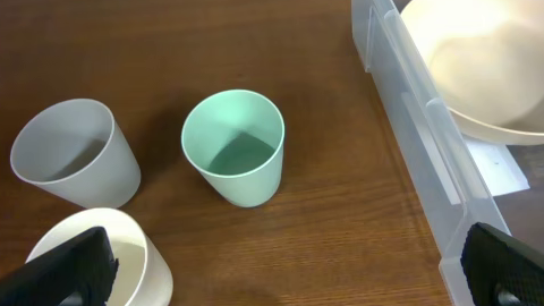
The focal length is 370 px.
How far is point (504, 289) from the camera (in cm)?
7.9
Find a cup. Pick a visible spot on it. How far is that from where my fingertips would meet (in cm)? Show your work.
Where the fingertips would meet: at (288, 245), depth ≈ 9.5 cm
Cup: at (70, 158), depth ≈ 32.8 cm
Ahead = object depth - fingertip depth = 32.8 - 9.5 = 23.3 cm
Right of the fingertips ≈ -19.7 cm
Down from the fingertips ≈ 0.5 cm
Distance = √(ahead² + right² + down²) = √(23.3² + (-19.7)² + 0.5²) = 30.5 cm
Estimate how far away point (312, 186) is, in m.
0.333
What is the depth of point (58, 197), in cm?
34.3
